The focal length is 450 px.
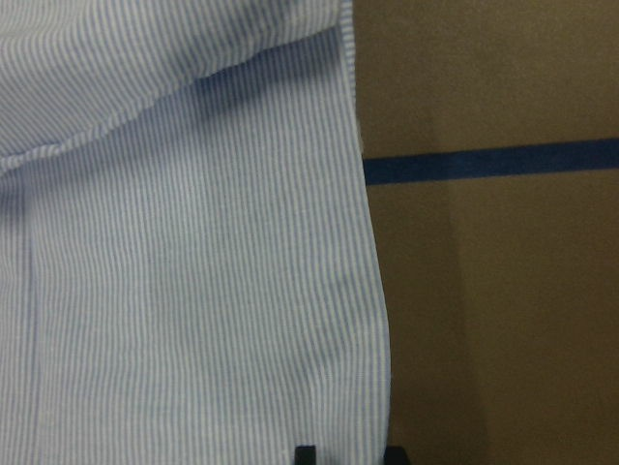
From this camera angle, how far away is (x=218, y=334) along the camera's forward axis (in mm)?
171

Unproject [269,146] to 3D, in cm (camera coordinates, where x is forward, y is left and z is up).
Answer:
(16.8, 1.6, 3.2)

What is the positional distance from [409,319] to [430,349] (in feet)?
0.043

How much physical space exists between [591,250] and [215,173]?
0.136 metres

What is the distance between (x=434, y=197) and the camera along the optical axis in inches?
6.32

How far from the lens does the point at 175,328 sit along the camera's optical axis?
176 mm

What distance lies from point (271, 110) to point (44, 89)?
0.257 feet

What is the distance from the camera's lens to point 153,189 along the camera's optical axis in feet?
0.586

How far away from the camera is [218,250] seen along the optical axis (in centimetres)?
17.3

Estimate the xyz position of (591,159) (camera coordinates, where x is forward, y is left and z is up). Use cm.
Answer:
(14.8, -9.3, 2.4)

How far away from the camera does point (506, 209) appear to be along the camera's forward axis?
15.5 cm

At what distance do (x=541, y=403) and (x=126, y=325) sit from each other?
158 mm

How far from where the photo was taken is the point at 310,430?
0.521ft

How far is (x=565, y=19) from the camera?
14.9cm

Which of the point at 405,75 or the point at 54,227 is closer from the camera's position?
the point at 405,75

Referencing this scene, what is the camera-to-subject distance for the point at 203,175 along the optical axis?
17.5 cm

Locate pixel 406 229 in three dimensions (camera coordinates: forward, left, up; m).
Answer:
(0.163, -0.035, 0.001)

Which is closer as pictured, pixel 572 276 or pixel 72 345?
pixel 572 276

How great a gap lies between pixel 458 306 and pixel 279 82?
10.6 centimetres

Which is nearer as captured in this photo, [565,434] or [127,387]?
[565,434]

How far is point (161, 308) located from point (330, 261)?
0.235 feet
